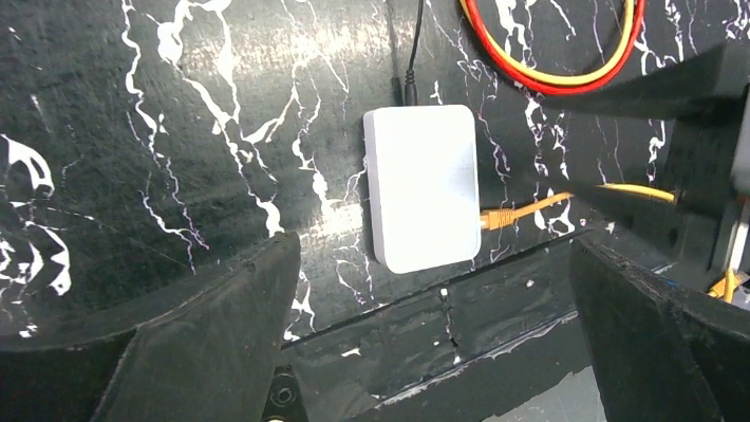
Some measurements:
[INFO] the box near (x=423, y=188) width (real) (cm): 7
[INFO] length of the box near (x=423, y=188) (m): 0.10
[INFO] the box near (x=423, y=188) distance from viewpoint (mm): 289
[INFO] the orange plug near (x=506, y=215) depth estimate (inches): 13
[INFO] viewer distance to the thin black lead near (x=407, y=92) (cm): 30
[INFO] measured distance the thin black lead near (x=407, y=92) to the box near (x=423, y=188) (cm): 7
